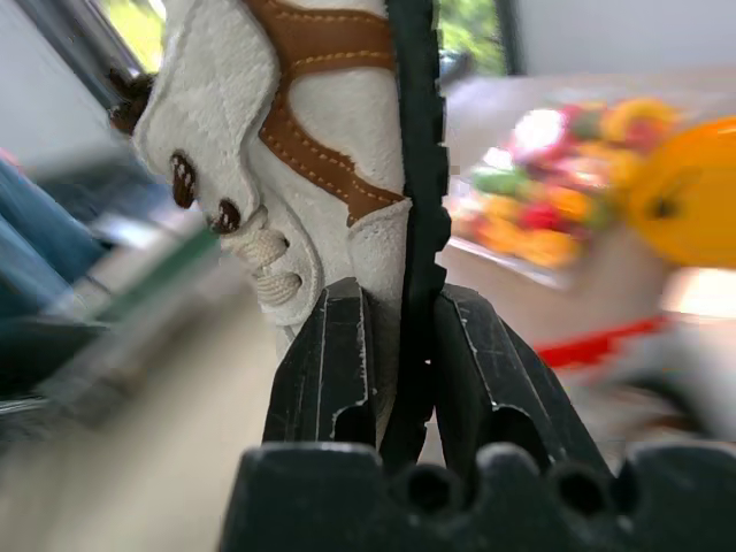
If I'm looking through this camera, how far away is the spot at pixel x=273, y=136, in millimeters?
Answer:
roughly 96 mm
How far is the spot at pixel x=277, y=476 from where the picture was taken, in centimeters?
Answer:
roughly 5.3 cm
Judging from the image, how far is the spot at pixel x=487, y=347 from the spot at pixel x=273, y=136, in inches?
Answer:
roughly 2.4 in
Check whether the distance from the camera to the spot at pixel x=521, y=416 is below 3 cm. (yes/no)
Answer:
no
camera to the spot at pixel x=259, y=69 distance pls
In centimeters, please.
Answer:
roughly 8.8 cm
